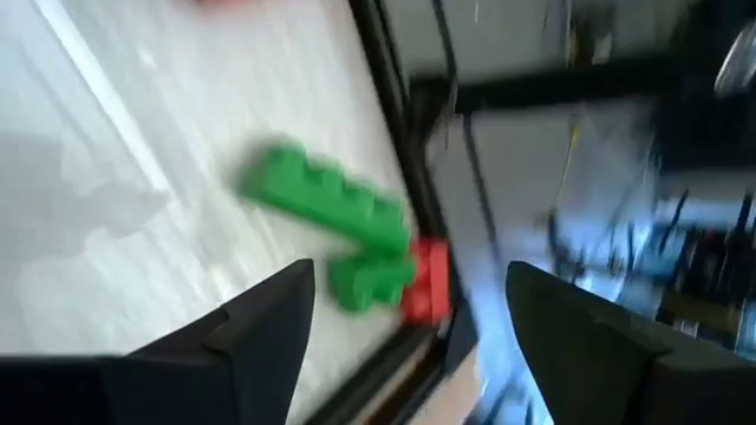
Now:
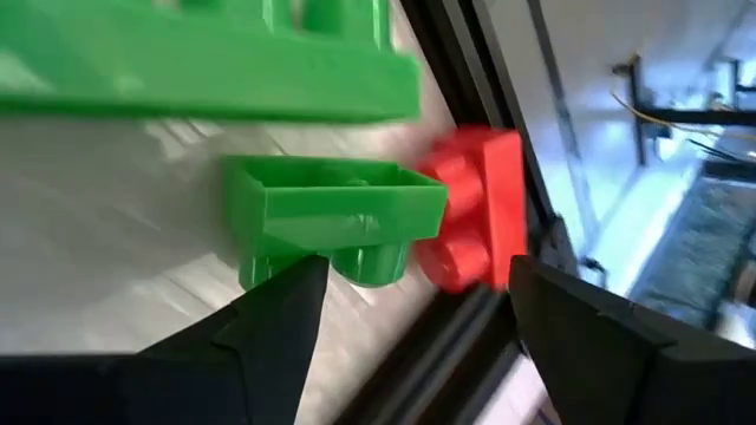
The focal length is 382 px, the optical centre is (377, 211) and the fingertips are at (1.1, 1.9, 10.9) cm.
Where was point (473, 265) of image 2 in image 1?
[422, 308]
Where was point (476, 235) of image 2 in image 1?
[424, 293]
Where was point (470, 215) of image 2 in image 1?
[422, 282]
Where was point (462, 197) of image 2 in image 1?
[419, 271]
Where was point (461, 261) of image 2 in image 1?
[417, 304]
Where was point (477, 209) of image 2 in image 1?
[425, 279]
